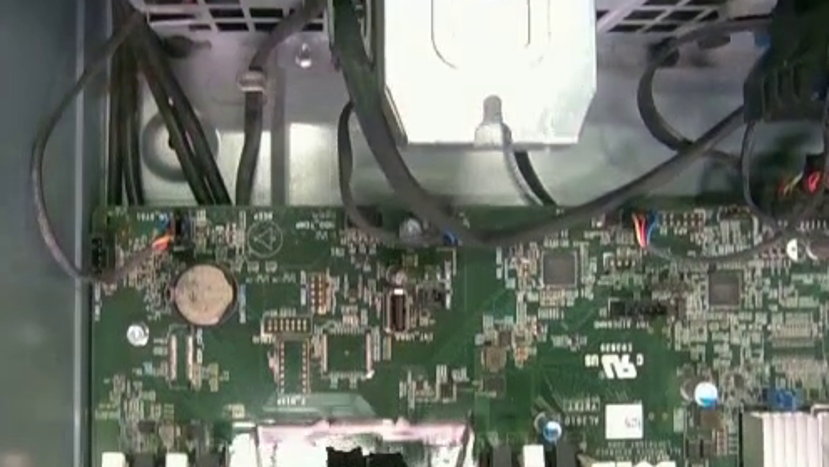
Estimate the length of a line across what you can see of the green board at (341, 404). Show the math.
True size ≈ 22.9 cm
Edge pixels: (91, 396), (742, 417)
Size in the image = √((742 - 91)² + (417 - 396)²) = 651 px
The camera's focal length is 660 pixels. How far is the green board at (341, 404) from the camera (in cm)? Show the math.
Distance from the camera = focal length × true size / size in the image = 660 × 22.9 / 651 = 23.2 cm
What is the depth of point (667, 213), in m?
0.232
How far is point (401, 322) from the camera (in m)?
0.222
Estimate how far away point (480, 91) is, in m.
0.150
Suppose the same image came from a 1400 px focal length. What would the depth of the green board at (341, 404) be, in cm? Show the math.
Distance from the camera = focal length × true size / size in the image = 1400 × 22.9 / 651 = 49.2 cm
